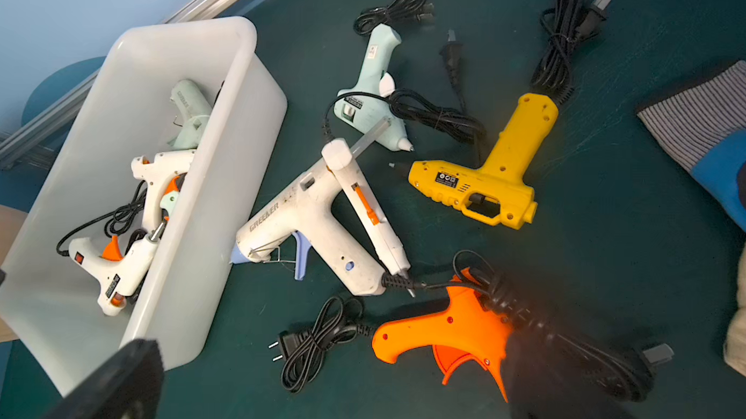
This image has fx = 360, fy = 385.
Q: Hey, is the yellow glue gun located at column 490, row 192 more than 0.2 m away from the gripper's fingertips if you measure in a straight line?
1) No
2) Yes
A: 2
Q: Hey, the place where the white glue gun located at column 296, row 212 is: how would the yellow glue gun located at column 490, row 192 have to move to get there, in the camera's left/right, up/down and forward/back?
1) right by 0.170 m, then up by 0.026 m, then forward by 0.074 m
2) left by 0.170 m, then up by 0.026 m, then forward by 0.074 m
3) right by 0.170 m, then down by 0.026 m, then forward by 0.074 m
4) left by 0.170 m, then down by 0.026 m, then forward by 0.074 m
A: 4
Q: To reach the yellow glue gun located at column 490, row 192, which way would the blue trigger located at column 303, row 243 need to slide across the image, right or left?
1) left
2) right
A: 2
